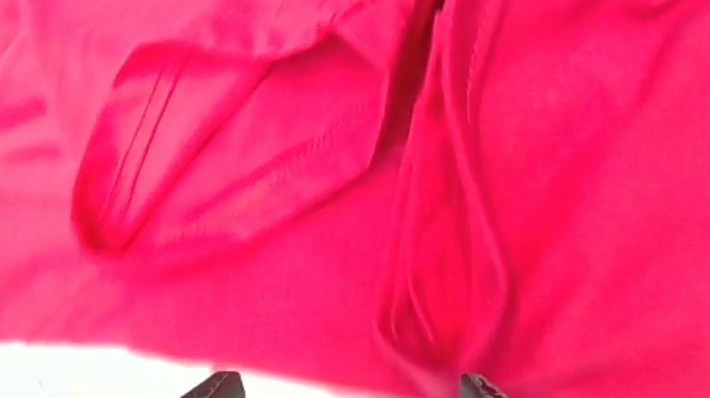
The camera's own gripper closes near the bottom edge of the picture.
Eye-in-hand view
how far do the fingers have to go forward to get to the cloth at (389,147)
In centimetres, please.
7.8 cm.

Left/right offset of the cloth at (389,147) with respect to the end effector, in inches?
Right: 0.4 in.

